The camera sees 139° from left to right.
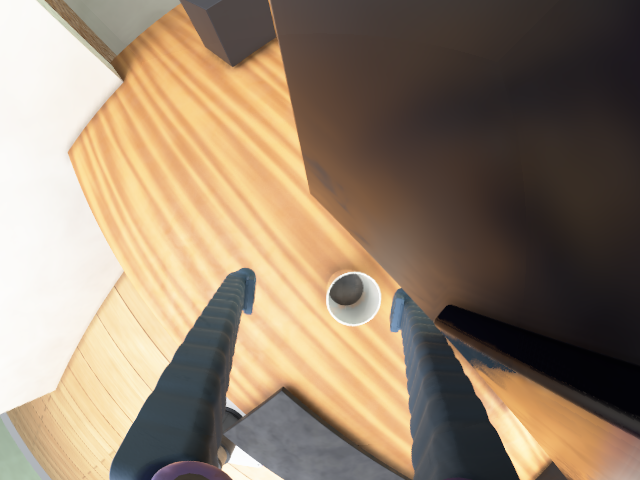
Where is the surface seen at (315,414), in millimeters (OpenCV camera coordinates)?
(-8, 329, 421)

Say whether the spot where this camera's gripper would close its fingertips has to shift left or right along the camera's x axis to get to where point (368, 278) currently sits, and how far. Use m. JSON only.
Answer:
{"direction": "right", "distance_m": 0.060}

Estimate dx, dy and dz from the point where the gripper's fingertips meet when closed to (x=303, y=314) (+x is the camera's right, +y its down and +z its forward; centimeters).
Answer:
(-3.3, 6.4, 15.7)

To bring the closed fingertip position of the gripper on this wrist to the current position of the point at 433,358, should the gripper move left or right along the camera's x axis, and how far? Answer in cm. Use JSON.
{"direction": "right", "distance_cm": 5.3}

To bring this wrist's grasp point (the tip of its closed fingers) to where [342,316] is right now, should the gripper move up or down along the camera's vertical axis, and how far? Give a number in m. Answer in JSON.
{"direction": "down", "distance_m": 0.039}

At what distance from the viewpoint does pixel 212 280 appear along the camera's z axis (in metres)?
0.459

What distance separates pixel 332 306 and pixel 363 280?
0.079m

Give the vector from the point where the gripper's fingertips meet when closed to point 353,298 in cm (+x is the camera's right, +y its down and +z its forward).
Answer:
(5.4, 3.4, 15.4)

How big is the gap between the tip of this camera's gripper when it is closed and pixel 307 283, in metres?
0.163

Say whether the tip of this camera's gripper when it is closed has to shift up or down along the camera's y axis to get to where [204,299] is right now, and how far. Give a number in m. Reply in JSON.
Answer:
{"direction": "down", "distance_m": 0.045}

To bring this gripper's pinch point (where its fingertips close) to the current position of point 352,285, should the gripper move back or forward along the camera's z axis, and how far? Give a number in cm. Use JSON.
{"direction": "forward", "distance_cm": 15.6}

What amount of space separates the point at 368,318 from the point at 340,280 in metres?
0.132

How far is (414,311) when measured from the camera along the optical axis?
8.37 inches

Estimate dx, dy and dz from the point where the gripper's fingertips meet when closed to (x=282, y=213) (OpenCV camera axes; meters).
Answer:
(-0.071, -0.115, 0.170)

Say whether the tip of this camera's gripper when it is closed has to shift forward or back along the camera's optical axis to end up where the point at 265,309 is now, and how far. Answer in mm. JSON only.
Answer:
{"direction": "forward", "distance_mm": 159}

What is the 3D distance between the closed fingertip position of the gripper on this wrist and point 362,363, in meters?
0.230

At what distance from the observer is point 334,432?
406 millimetres

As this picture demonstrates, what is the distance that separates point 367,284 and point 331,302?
0.207 feet

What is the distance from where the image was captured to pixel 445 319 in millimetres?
79

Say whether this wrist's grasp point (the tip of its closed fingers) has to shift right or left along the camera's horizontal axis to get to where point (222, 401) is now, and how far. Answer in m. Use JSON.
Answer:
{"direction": "left", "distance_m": 0.045}
